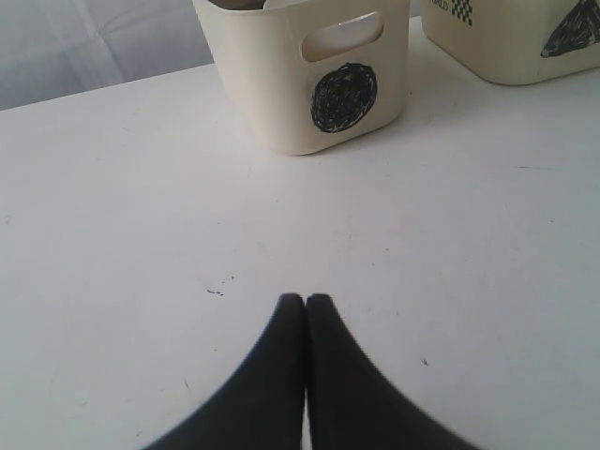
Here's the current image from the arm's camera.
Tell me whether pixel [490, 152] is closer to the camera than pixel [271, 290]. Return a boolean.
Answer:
false
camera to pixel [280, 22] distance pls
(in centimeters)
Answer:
36 cm
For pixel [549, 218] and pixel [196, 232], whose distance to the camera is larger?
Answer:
pixel [196, 232]
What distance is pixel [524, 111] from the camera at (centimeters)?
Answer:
45 cm
